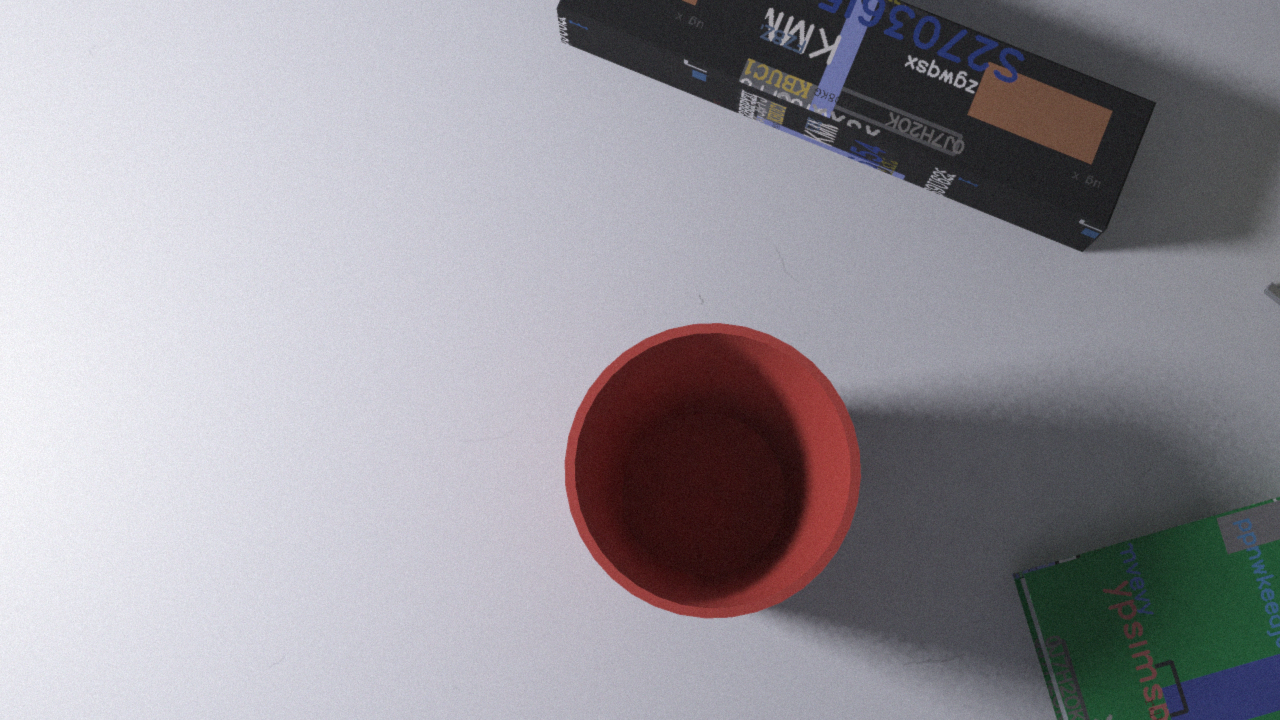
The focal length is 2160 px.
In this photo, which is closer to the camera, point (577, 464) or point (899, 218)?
point (577, 464)

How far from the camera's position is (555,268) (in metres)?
0.746

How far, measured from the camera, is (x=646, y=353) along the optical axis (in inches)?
25.43

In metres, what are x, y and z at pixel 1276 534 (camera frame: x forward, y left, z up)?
(0.712, -0.210, -0.057)

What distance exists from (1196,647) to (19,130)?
43.7 centimetres

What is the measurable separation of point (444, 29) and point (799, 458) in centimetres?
19.9

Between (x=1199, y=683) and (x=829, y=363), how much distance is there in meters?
0.161

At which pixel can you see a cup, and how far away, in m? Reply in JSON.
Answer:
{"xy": [712, 470], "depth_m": 0.732}

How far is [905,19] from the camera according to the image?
71.6 centimetres

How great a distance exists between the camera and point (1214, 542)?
28.02 inches

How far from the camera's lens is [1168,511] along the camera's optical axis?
28.91 inches

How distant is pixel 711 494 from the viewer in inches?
28.79

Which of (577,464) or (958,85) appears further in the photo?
(958,85)

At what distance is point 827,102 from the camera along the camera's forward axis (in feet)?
2.336

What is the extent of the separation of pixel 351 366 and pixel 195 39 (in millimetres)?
129

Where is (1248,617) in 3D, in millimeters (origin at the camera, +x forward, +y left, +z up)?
(708, -199, -84)

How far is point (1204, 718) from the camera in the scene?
2.309ft
